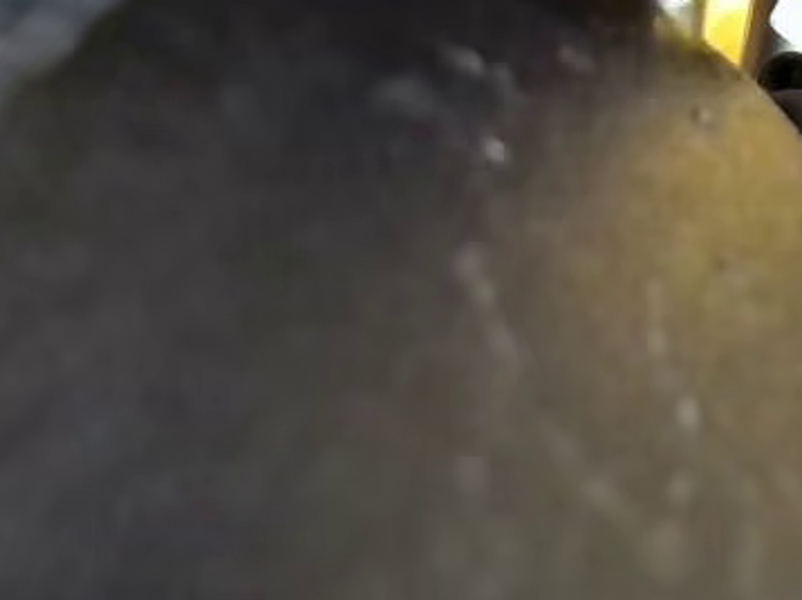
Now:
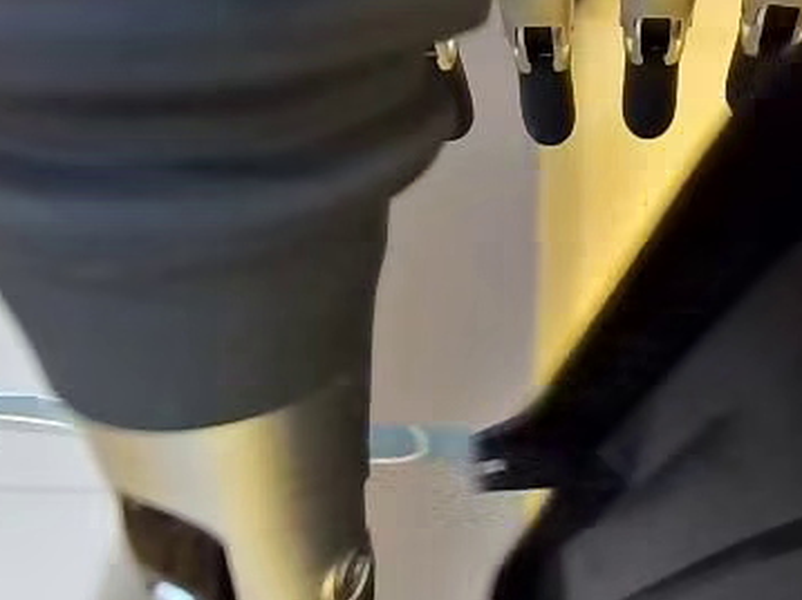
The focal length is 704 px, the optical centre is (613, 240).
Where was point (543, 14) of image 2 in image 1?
moved
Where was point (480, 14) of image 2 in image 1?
on the gripper
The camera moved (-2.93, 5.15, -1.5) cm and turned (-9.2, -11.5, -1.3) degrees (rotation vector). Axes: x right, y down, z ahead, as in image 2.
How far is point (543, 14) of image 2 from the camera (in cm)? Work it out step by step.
Match in image 1: it moved, so can't triangulate
Depth by eye ≈ 14.5 cm
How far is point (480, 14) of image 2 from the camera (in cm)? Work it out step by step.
Match in image 1: it moves with the camera, so can't triangulate
Depth by eye ≈ 6.4 cm
